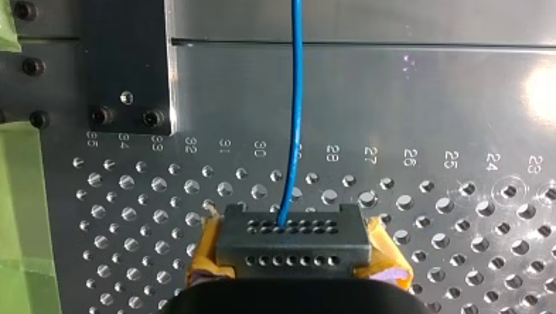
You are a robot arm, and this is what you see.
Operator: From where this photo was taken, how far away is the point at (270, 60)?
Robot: 22.3 centimeters
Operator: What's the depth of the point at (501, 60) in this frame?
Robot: 20.3 centimeters
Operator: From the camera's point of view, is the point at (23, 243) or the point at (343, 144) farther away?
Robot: the point at (23, 243)
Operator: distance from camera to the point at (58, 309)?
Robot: 28.4 centimeters
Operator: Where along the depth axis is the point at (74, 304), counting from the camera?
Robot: 28.1 centimeters
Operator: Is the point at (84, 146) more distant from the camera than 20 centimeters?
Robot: yes
